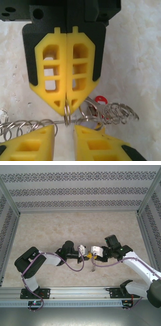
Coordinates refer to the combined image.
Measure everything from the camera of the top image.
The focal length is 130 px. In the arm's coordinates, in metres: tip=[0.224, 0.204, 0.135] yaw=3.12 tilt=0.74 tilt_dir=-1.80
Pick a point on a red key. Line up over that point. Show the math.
Red key: pixel (101, 99)
Going straight down, the gripper lands at: (49, 124)
Gap right in the picture ≈ 0.089 m
Gap up in the picture ≈ 0.041 m
Picture right, in the arm's axes = (cos(yaw), sin(yaw)) = (cos(3.12), sin(3.12)) = (-1.000, 0.022)
Picture up, in the arm's axes = (-sin(yaw), cos(yaw)) = (-0.022, -1.000)
Move = gap right × picture right + gap up × picture up = 0.089 × (-1.000, 0.022) + 0.041 × (-0.022, -1.000) = (-0.090, -0.039) m
New position = tip + move = (0.224, 0.204) + (-0.090, -0.039) = (0.134, 0.165) m
Length of the move = √((-0.090)² + (-0.039)²) = 0.098 m
Lined up before moving (within 0.02 m)? 0.098 ≥ 0.02, so no
